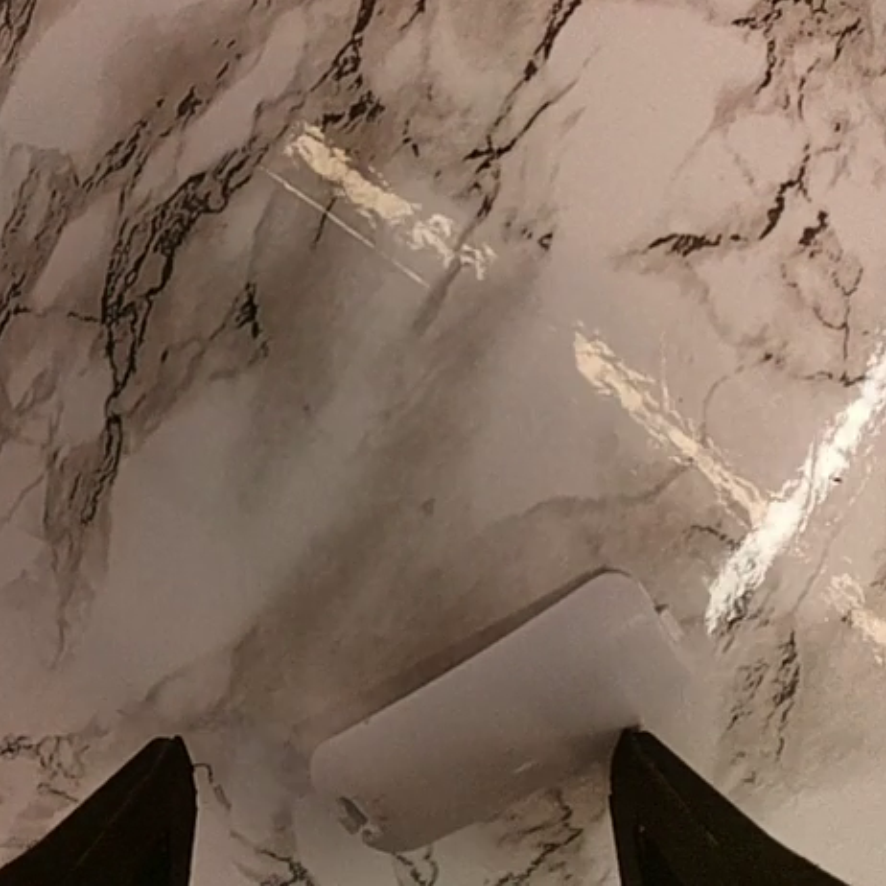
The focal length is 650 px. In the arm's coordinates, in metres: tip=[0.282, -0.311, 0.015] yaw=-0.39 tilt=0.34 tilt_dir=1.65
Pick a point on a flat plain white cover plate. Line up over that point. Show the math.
Flat plain white cover plate: pixel (509, 714)
Going straight down, the gripper lands at: (409, 750)
Offset right in the picture ≈ 0.016 m
Offset up in the picture ≈ 0.009 m
Picture right, in the arm's axes = (cos(yaw), sin(yaw)) = (cos(-0.39), sin(-0.39)) = (0.925, -0.380)
Picture up, in the arm's axes = (-sin(yaw), cos(yaw)) = (0.380, 0.925)
Move = offset right * picture right + offset up * picture up = 0.016 * (0.925, -0.380) + 0.009 * (0.380, 0.925) = (0.018, 0.002) m
Goal = tip + move = (0.282, -0.311) + (0.018, 0.002) = (0.300, -0.309) m
Distance to move = sqrt(0.018^2 + 0.002^2) = 0.018 m
Lined up already (within 0.02 m)? 0.018 < 0.02, so yes
